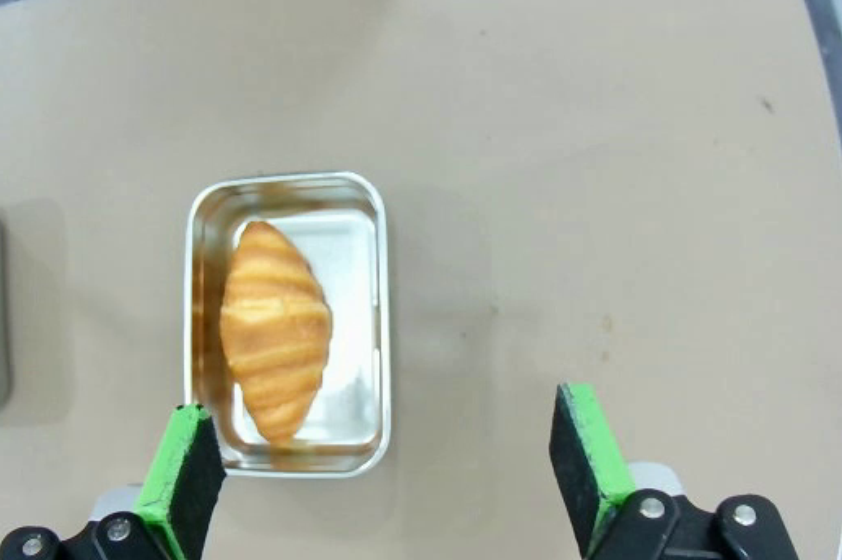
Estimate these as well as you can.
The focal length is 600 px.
1. What gripper opening do I need for the golden bread roll located at (x=274, y=316)?
A. 6.8cm B. 14.4cm
A. 6.8cm
2. How much length does the golden bread roll located at (x=274, y=316) have?
A. 6.4cm B. 1.4cm C. 3.0cm D. 13.9cm
D. 13.9cm
